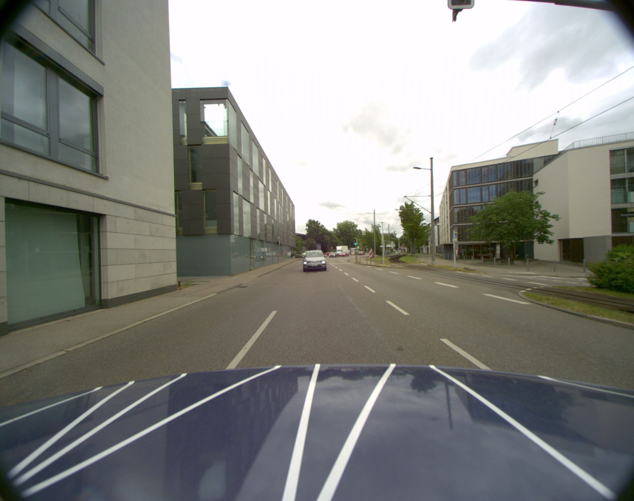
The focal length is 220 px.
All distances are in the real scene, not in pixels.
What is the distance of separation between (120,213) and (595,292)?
16.5m

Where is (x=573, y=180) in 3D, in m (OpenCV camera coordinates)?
(24.73, -7.01, 21.58)

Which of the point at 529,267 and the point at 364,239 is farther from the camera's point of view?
the point at 364,239

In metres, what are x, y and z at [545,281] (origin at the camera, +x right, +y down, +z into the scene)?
(11.54, 1.47, 11.31)

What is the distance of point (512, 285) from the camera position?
1001 centimetres

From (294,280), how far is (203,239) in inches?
298

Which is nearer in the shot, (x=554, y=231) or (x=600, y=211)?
(x=600, y=211)

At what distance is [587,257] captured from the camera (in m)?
19.4

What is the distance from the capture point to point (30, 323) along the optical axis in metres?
5.08

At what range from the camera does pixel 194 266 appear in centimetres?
1589

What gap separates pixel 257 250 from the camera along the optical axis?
22264 mm

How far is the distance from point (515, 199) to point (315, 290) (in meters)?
24.7

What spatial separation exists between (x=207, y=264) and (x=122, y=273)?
29.2ft

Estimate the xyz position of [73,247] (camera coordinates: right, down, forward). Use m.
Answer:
(-6.77, -0.16, 6.16)

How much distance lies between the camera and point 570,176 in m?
21.7

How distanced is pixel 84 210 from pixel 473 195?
3882 centimetres

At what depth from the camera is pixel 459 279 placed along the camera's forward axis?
12151 millimetres

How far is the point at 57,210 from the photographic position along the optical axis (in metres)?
5.37

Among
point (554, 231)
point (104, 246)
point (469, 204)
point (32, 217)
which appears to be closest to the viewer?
point (32, 217)

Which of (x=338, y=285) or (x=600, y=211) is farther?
(x=600, y=211)

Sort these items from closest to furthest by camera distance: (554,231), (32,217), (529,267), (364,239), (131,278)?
(32,217) < (131,278) < (529,267) < (554,231) < (364,239)

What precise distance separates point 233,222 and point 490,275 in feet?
58.0

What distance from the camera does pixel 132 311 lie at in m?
6.85
